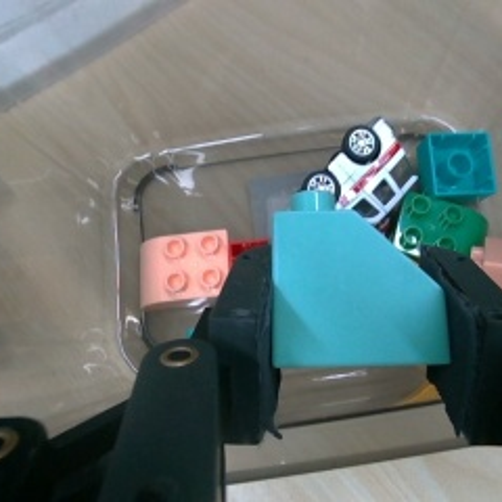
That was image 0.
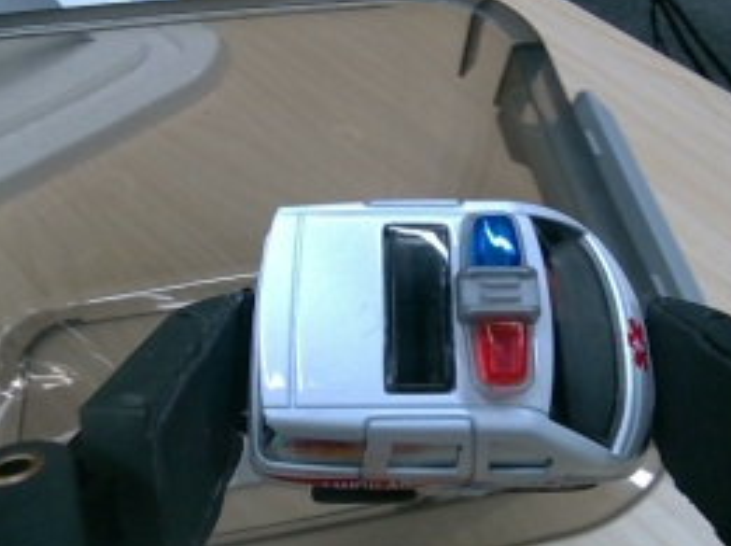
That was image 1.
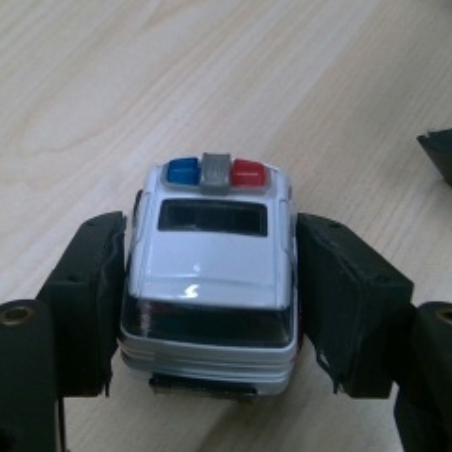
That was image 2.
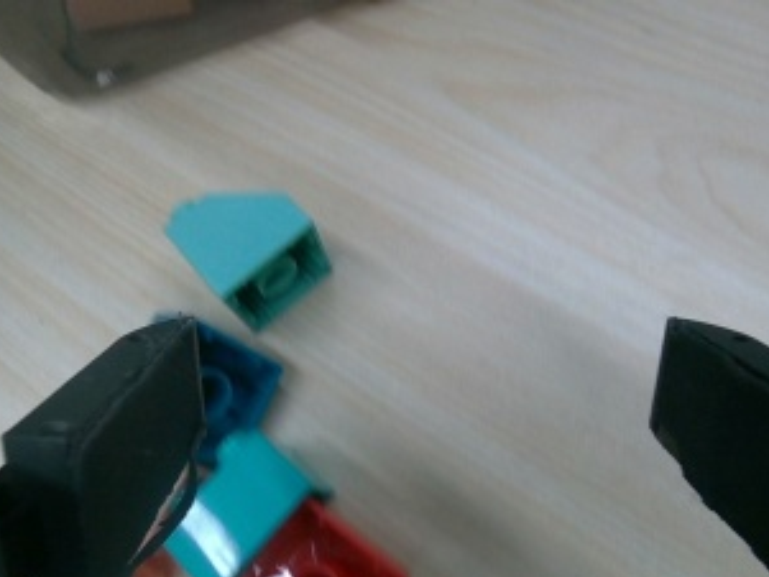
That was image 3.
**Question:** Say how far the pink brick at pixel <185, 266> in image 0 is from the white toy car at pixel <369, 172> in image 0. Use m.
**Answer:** About 0.095 m

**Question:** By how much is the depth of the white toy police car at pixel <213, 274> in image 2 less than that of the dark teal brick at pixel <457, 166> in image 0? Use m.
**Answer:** 0.152 m

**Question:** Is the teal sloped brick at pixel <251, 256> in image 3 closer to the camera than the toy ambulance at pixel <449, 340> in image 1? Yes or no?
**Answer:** No

